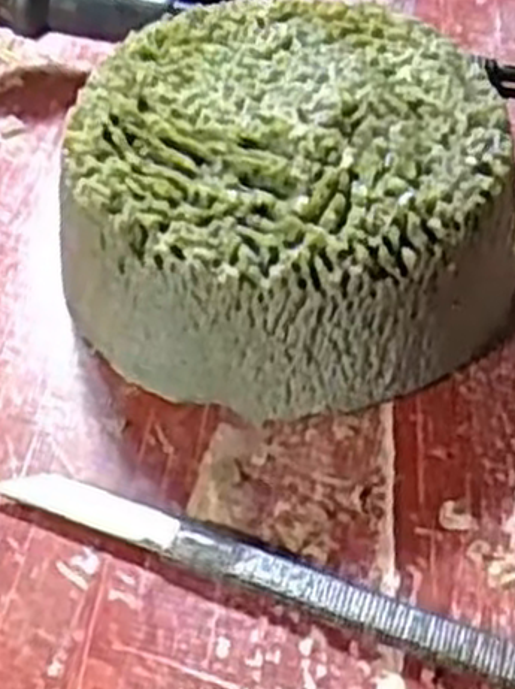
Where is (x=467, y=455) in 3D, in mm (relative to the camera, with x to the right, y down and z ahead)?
(45, 23, 241)

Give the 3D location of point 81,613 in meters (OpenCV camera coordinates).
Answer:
(-0.034, 0.051, 0.224)

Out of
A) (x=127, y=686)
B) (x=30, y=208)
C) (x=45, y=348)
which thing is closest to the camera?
(x=127, y=686)

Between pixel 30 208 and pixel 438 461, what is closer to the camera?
pixel 438 461

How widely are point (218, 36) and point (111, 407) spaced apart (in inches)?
3.64

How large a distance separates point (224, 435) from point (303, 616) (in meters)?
0.045

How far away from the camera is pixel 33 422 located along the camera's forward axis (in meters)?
0.253

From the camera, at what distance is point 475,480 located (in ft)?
0.778

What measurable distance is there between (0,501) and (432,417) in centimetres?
9.3

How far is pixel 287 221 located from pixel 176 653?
85 mm

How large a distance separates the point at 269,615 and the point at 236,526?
21mm

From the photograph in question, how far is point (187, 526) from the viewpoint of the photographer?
23.1 cm

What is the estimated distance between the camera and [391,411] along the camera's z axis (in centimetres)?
24.8

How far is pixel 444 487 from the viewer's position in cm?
23.6

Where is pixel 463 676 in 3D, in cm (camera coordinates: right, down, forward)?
(3.7, 5.9, 21.0)

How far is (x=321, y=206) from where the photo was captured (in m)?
0.227

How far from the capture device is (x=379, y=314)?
23.1cm

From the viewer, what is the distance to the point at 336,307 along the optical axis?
0.745ft

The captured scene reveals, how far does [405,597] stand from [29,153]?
162 mm

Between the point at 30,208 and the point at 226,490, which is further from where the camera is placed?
the point at 30,208

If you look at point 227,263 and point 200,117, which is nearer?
point 227,263

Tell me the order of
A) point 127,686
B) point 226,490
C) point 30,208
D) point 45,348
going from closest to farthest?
point 127,686, point 226,490, point 45,348, point 30,208

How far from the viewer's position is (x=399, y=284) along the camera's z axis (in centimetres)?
22.8
